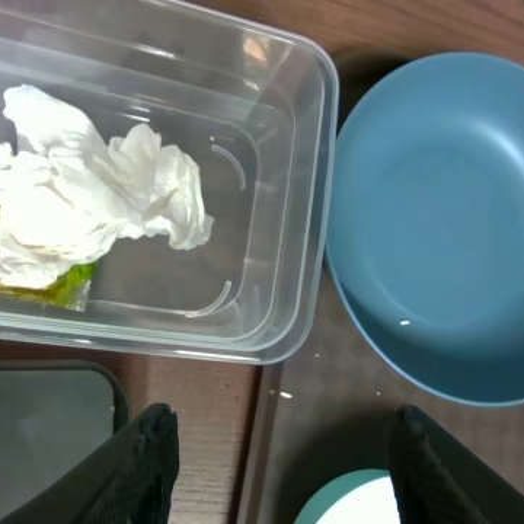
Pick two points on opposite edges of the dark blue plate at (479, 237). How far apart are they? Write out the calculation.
Physical size ≈ 20.2 cm
Opposite edges: (478, 54), (478, 403)
Size in pixels = 403 − 54 = 349 px
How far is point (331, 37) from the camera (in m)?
0.311
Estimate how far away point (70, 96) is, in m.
0.261
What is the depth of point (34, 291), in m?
0.224
